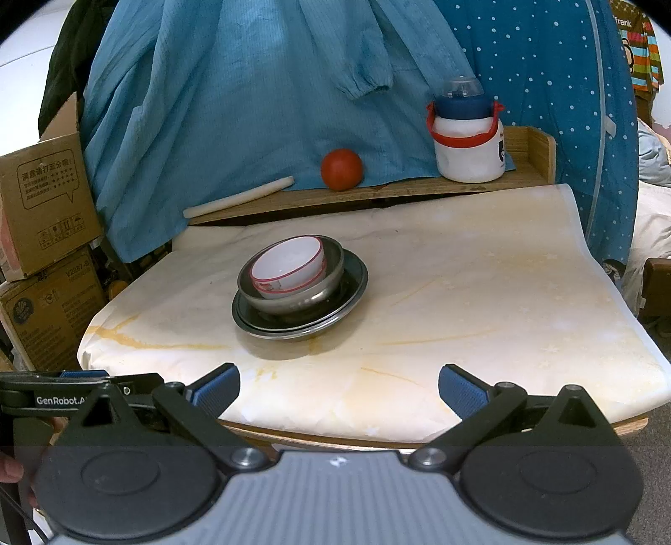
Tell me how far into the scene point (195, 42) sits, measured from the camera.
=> ~0.334 metres
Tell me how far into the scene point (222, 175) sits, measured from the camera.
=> ~0.538 metres
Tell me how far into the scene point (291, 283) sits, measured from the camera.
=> ~0.289 metres
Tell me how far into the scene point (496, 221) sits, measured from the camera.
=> ~0.407 metres
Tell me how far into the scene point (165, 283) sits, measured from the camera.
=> ~0.474 metres
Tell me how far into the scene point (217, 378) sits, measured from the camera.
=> ~0.104 metres
